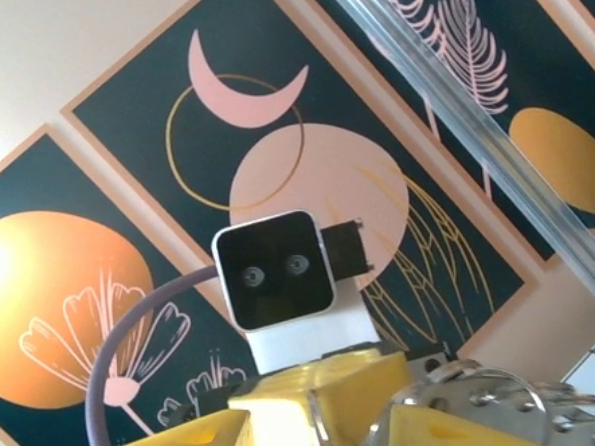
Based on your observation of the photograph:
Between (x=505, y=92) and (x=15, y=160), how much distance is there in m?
0.637

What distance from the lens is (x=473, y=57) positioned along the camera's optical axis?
0.667m

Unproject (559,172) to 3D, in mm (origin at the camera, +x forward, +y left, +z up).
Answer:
(701, -351, 67)

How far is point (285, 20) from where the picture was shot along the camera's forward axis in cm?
74.4

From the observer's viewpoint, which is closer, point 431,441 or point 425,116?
point 431,441

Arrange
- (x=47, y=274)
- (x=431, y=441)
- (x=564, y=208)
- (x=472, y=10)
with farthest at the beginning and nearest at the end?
(x=564, y=208) > (x=47, y=274) > (x=472, y=10) > (x=431, y=441)

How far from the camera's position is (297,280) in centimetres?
21.0

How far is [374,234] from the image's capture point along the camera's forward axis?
29.66 inches

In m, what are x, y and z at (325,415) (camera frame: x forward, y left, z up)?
(0.114, -0.006, -0.042)

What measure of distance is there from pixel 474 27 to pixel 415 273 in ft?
1.094

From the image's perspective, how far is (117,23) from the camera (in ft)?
2.352

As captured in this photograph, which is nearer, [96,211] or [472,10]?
[472,10]

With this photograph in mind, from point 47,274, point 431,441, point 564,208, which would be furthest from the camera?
point 564,208

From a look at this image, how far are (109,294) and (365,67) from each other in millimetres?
472

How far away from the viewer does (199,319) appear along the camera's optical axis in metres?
0.722

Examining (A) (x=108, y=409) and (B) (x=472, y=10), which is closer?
(B) (x=472, y=10)

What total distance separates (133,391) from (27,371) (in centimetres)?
13.9

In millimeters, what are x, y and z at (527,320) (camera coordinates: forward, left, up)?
(771, -340, -144)

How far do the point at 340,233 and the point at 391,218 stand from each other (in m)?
0.557

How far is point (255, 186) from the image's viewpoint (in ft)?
2.417

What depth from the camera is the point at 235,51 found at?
2.415 feet

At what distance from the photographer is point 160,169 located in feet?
2.369

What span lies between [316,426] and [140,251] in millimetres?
640
